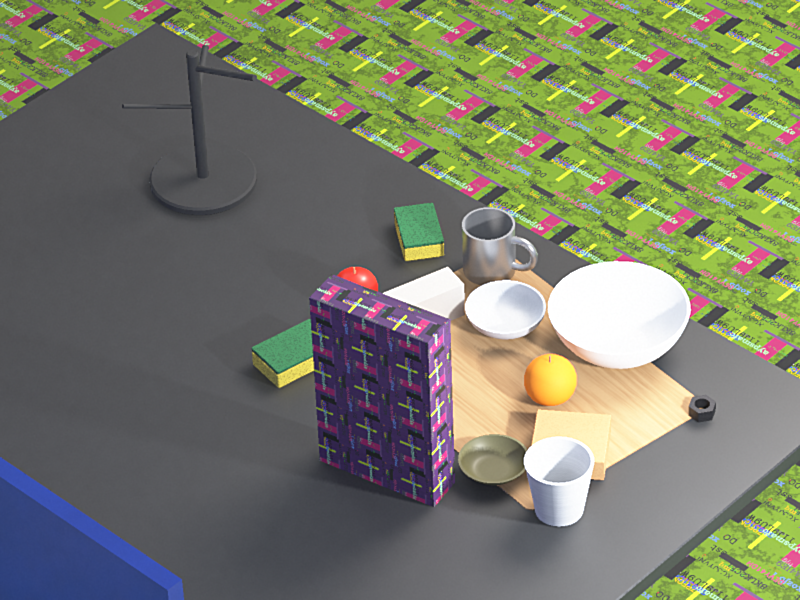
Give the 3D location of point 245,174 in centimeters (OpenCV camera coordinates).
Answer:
(-21.9, -17.8, 484.3)

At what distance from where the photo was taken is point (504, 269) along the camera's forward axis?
15.254ft

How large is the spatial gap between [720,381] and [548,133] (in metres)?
1.94

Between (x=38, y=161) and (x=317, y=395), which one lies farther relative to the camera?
(x=38, y=161)

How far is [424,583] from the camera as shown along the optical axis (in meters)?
4.24

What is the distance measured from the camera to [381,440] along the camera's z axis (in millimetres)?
4319

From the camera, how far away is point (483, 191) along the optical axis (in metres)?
6.27

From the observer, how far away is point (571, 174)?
6.30 meters

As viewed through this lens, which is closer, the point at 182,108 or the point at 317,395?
the point at 317,395

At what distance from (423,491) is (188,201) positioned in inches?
27.00

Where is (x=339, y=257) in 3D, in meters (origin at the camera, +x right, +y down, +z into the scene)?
(-0.083, -0.059, 4.720)

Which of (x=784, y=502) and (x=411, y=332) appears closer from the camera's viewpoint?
(x=411, y=332)

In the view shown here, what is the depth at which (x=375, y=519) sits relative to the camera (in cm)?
432.9

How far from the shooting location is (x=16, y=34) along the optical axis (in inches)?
263.17

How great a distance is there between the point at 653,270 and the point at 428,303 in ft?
1.00

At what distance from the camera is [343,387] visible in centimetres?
429.8

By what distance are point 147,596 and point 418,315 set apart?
0.83 m
